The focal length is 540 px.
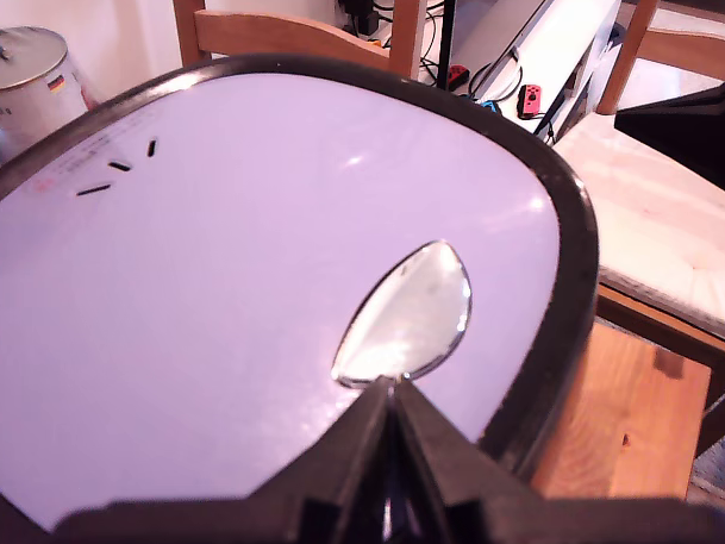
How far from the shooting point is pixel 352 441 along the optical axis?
9.7 centimetres

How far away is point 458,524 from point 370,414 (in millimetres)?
43

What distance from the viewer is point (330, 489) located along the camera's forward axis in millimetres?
82

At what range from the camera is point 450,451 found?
93mm

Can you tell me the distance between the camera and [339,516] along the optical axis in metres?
0.07

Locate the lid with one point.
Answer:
[222, 293]

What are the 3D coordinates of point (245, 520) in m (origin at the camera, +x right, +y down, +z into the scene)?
(-0.012, 0.026, 0.056)

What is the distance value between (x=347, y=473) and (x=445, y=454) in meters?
0.02

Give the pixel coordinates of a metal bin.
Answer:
(31, 80)

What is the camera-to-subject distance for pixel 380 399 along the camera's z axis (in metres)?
0.12

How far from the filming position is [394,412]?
11.5 cm

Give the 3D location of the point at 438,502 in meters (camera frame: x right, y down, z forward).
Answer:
(0.011, 0.033, 0.078)

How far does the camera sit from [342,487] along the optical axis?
0.08m

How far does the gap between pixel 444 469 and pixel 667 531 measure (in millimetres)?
39

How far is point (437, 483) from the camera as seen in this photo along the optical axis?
0.08m

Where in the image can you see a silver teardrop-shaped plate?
[405, 318]

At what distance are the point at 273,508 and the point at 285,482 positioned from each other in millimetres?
28

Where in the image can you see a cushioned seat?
(663, 235)
